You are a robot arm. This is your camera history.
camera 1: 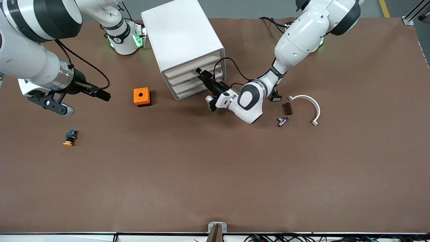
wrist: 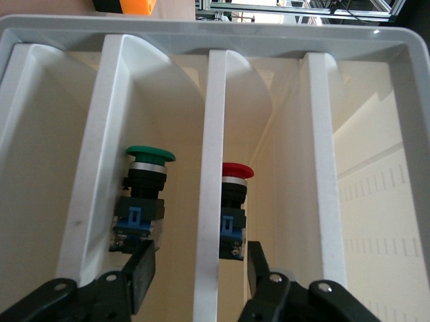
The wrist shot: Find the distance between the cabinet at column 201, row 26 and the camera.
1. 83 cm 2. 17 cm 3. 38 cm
2

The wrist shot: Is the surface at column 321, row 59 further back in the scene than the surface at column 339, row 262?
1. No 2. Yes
2

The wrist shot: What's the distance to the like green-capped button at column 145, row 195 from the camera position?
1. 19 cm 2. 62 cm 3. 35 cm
1

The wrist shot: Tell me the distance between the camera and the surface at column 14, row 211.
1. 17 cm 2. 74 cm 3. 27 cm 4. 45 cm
1

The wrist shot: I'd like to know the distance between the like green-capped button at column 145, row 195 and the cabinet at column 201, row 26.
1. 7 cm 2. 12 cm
2

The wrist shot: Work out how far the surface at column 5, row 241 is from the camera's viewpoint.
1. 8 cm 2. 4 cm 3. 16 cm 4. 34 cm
3

